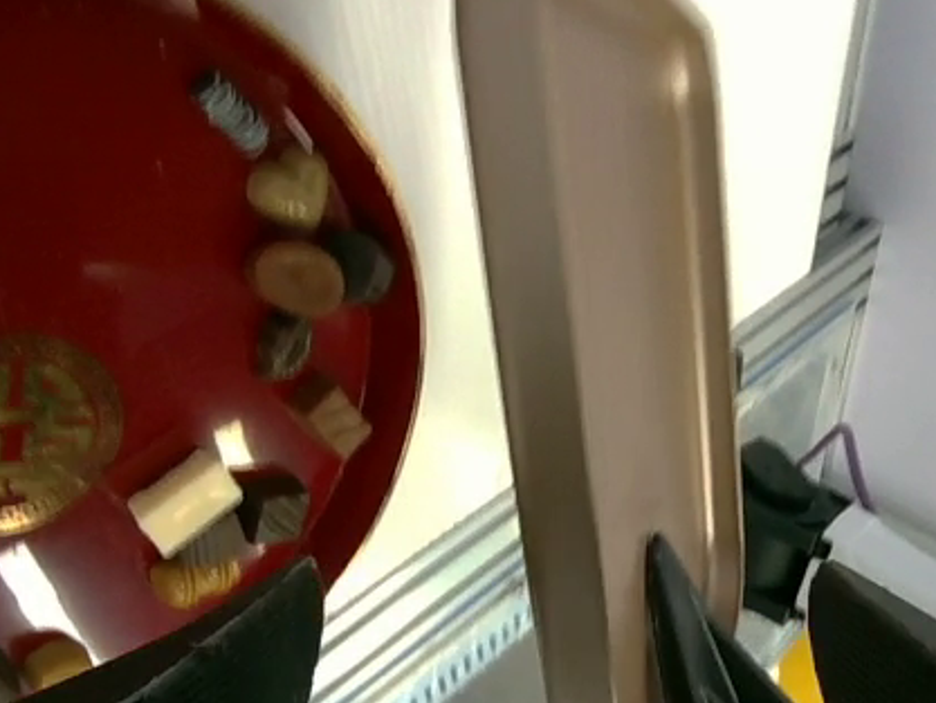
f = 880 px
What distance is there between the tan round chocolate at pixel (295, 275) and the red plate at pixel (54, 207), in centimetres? 7.7 centimetres
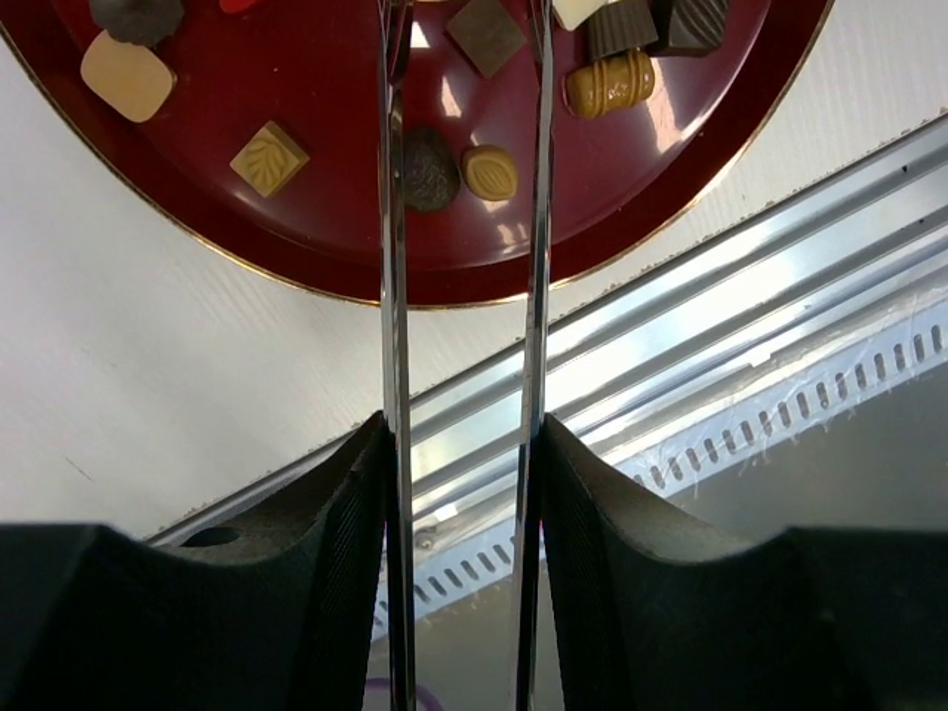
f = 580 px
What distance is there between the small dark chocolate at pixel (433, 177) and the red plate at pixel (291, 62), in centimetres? 6.9 centimetres
